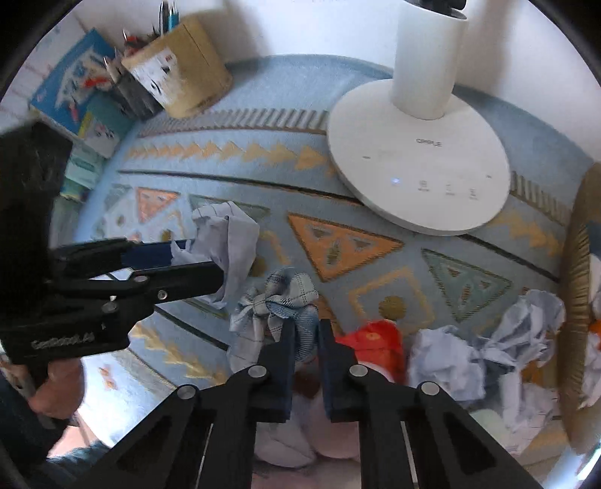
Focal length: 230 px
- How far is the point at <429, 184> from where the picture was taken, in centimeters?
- The depth is 13.0 cm.
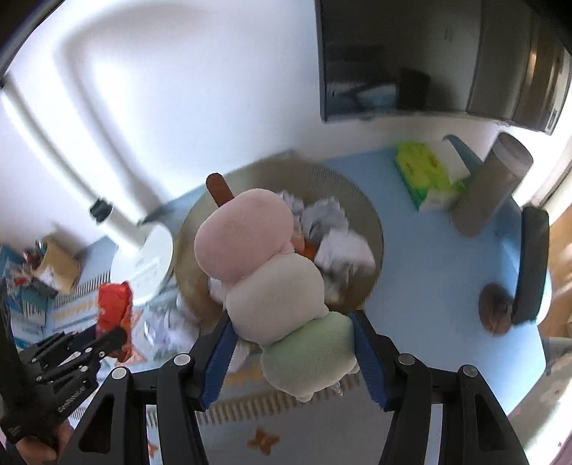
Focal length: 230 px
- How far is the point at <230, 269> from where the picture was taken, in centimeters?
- The depth is 10.7 cm.
